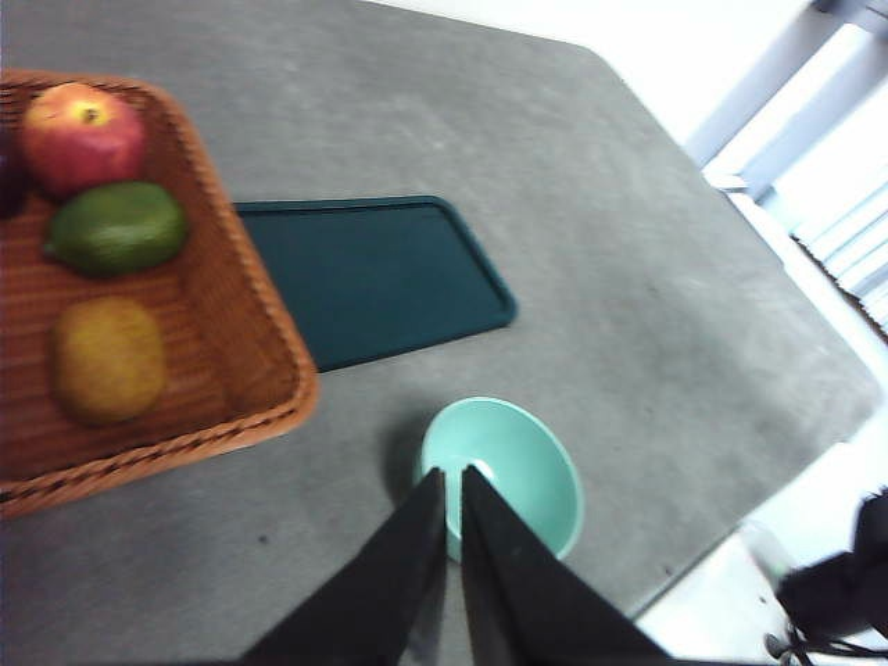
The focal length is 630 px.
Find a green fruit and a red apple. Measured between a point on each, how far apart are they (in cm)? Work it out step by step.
Green fruit: pixel (118, 228), depth ≈ 38.5 cm
Red apple: pixel (81, 132), depth ≈ 39.0 cm
Gap across the image ≈ 6.5 cm
Depth gap = 39.0 − 38.5 = 0.5 cm
Straight-line distance = √(gap across the image² + depth gap²) = √(6.5² + 0.5²) = 6.5 cm
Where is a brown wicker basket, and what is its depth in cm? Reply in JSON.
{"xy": [242, 385], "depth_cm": 39.7}
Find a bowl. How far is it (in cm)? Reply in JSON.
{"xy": [489, 433], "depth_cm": 46.5}
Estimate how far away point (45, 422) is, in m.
0.347
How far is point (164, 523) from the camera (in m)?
0.352
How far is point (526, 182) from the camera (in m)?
0.772
